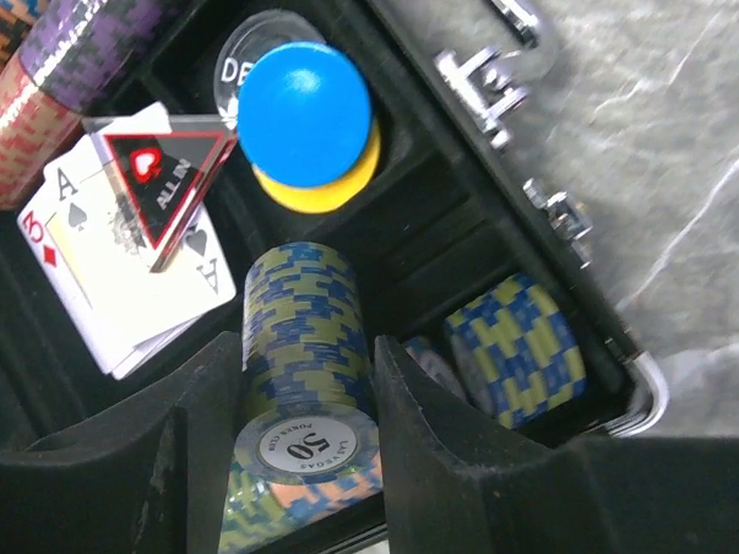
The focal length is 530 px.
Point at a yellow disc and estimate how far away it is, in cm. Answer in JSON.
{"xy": [313, 201], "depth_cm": 19.6}
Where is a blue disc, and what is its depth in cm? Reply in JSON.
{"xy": [305, 107], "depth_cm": 18.4}
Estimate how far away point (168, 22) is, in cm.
20.0
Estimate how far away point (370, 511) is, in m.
0.184
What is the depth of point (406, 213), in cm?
18.6
